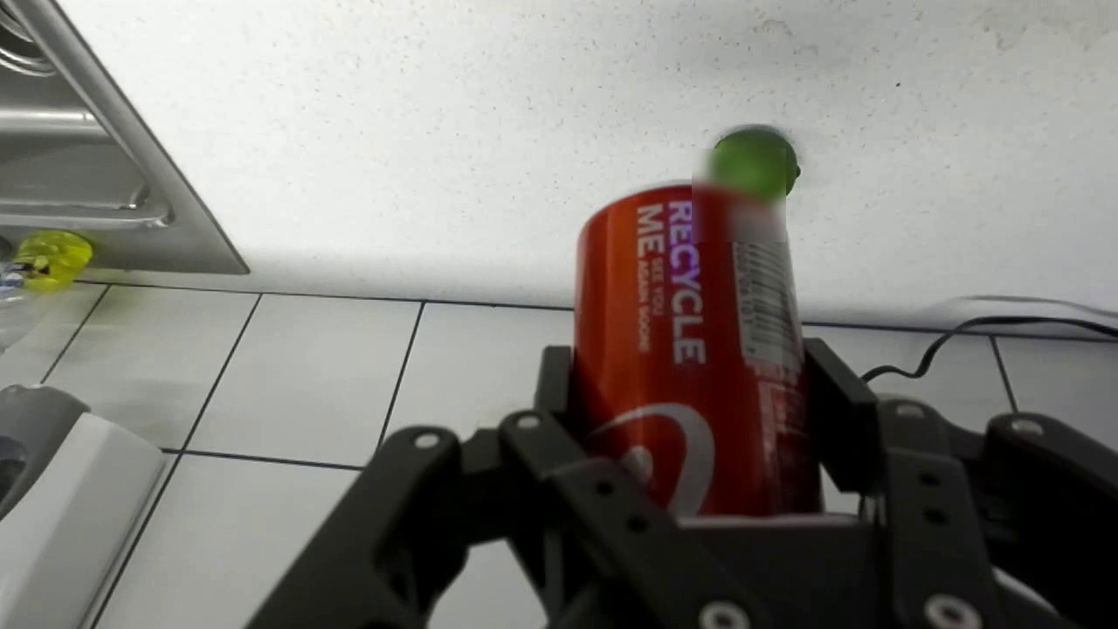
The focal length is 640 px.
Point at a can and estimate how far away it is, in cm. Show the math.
Pixel: (688, 342)
Edge pixels: (574, 360), (801, 342)
Apparent span = sqrt((801 - 574)**2 + (360 - 342)**2) = 228 px
True span ~ 5.2 cm
Depth = focal length * true span / apparent span = 640 * 5.2 / 228 = 14.6 cm
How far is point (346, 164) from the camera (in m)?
0.58
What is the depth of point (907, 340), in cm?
66.8
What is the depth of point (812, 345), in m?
0.16
